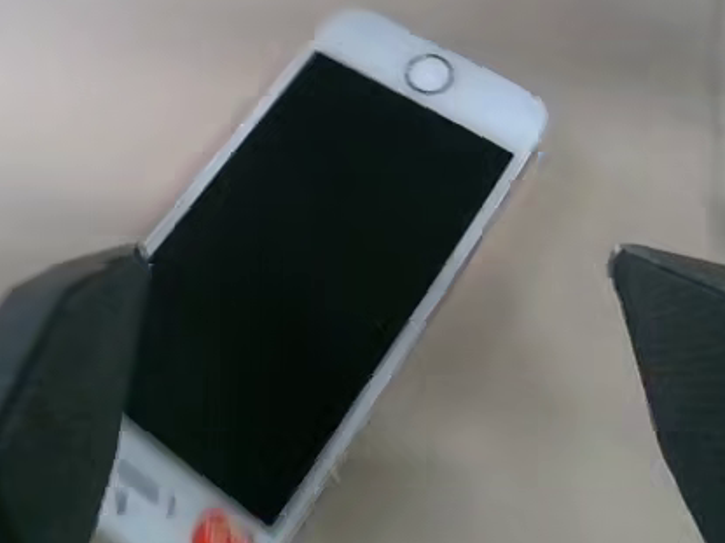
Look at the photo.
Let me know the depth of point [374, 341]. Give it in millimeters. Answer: Around 136 millimetres.
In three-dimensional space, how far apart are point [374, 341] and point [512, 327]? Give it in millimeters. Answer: About 27 millimetres.
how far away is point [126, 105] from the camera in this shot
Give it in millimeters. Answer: 154 millimetres from the camera.
